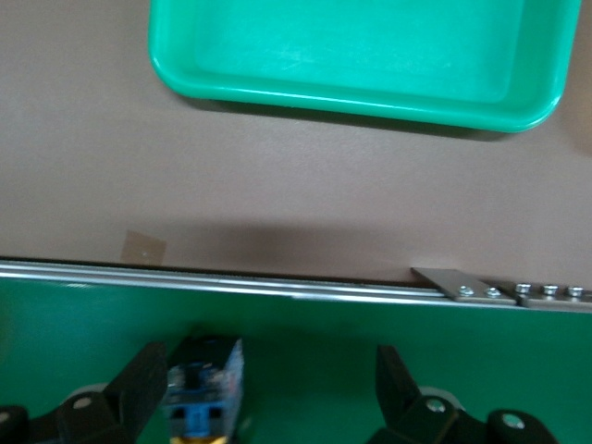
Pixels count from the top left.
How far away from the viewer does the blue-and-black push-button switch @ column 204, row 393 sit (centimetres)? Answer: Roughly 15.4 cm
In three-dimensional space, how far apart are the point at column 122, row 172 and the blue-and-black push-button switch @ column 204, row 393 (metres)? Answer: Roughly 0.163 m
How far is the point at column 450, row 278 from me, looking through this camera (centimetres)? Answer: Roughly 22.4 cm
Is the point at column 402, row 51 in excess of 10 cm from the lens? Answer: Yes
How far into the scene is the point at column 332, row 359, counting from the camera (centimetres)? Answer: Roughly 18.6 cm
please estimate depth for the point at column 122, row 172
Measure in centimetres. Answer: Roughly 24.5 cm
